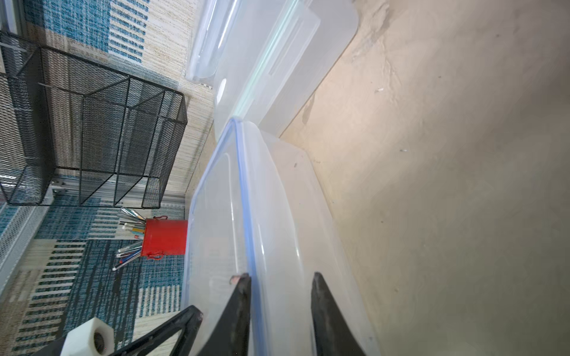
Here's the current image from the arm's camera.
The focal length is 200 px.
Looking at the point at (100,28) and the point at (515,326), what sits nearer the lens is the point at (515,326).
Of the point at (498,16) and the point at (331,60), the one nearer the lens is the point at (498,16).
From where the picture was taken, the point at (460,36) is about 0.129 meters away.
